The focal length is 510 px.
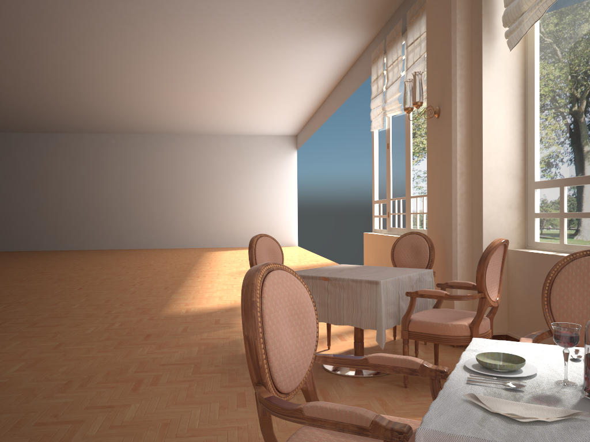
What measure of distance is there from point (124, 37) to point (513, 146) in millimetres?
6672

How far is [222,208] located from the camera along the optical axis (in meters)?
18.1

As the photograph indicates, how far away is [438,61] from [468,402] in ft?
12.6

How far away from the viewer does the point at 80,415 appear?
2778mm

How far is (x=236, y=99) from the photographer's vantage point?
12.7m

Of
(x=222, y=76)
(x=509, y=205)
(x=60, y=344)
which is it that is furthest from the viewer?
(x=222, y=76)

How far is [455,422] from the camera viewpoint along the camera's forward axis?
3.15 ft

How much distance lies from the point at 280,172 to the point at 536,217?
14830 mm

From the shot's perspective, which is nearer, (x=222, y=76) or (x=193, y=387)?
(x=193, y=387)

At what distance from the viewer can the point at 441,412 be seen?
1006mm

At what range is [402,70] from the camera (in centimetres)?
679

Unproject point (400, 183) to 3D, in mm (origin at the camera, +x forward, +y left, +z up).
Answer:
(6919, -1432, 588)

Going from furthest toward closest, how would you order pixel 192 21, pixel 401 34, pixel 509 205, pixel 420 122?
pixel 192 21, pixel 401 34, pixel 420 122, pixel 509 205

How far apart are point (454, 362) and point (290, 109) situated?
436 inches

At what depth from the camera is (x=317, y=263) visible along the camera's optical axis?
1153cm

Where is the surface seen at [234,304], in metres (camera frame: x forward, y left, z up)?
(6.28, 0.74, -0.95)

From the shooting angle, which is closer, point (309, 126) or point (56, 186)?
point (309, 126)

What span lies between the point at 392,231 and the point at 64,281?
18.3ft

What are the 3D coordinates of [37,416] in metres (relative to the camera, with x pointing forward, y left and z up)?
(2.76, 1.39, -1.03)

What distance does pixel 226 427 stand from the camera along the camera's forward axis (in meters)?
2.60

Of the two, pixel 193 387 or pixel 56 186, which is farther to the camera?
pixel 56 186

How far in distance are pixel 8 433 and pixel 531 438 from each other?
2571mm

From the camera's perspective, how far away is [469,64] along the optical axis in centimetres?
409
